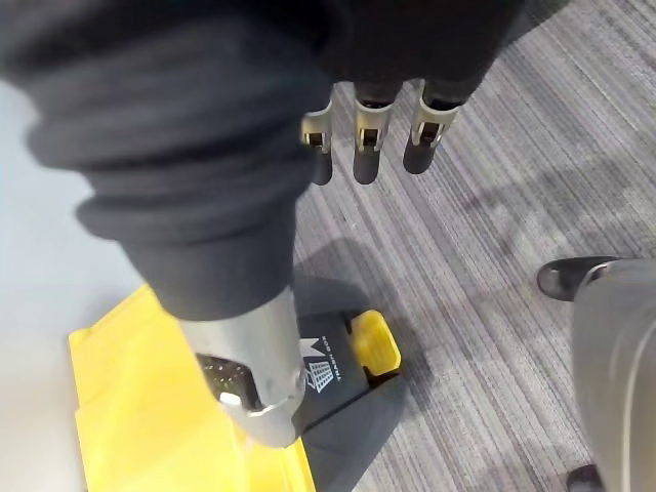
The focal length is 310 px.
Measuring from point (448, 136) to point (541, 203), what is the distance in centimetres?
21.2

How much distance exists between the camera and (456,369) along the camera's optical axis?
0.546m

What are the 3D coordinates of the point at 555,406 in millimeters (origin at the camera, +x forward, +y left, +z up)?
(477, -364, -233)

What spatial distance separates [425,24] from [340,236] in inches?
25.72

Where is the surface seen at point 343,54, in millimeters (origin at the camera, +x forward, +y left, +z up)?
(48, -4, 31)

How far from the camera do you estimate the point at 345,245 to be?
0.687 meters

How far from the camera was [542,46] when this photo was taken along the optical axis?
562 millimetres

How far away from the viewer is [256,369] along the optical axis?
69mm

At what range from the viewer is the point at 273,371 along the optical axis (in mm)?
72

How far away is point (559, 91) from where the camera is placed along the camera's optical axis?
53.9 centimetres

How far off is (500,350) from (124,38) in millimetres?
612

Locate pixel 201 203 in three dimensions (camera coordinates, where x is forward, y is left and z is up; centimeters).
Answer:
(4.6, 1.8, 0.8)

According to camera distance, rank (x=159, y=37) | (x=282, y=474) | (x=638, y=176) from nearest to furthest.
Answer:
(x=159, y=37) → (x=282, y=474) → (x=638, y=176)

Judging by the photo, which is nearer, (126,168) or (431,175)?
(126,168)

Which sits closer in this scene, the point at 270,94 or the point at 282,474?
the point at 270,94

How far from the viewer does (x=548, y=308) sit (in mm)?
499

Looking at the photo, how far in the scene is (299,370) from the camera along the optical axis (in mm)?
82

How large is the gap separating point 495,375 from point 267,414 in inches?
22.07

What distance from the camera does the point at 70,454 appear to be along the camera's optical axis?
0.427 m

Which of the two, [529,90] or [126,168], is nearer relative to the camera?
[126,168]

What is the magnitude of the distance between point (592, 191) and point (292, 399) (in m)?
0.626

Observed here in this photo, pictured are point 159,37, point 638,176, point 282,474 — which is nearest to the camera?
point 159,37

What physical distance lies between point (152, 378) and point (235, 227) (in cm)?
31.8
